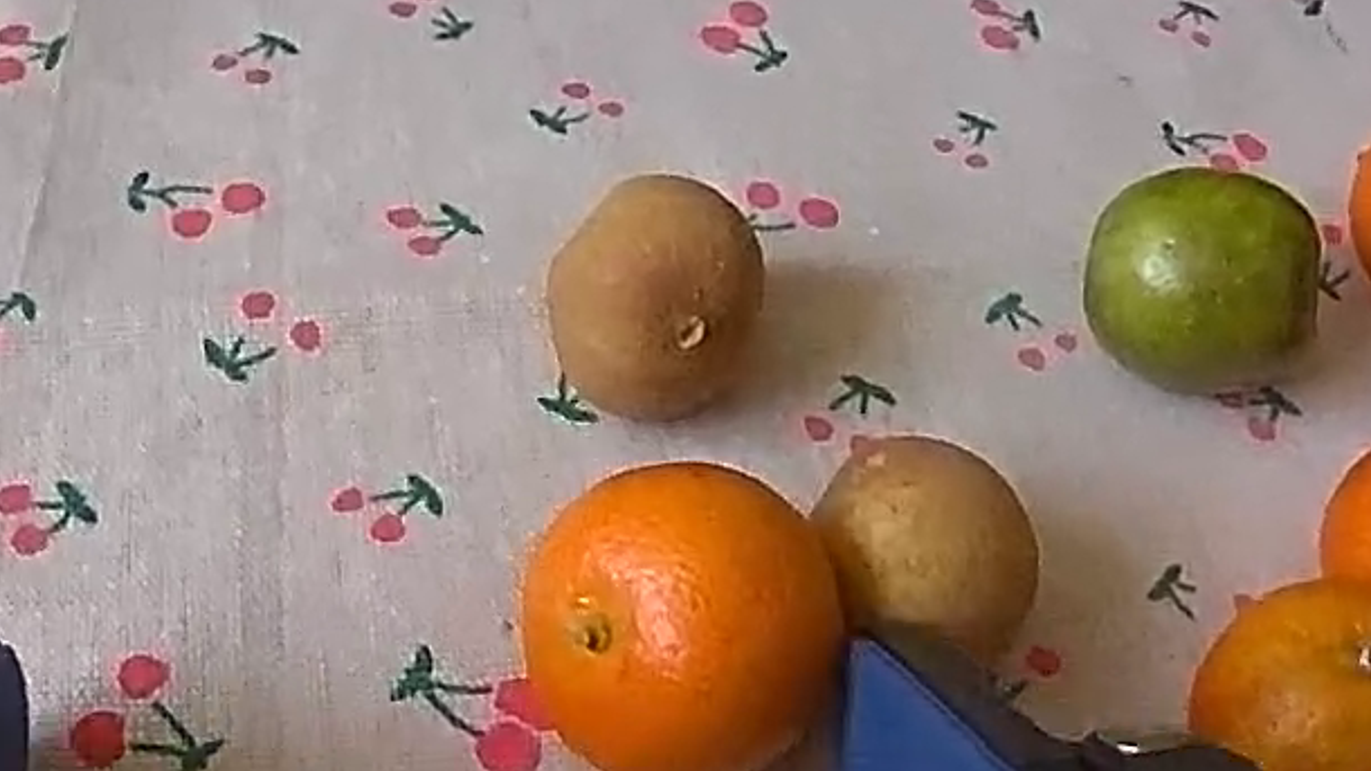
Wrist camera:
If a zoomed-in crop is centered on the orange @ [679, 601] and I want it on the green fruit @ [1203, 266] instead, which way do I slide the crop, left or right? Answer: right
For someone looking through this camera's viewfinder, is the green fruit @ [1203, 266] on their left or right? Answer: right
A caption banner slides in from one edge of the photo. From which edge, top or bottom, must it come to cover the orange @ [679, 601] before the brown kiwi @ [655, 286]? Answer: bottom
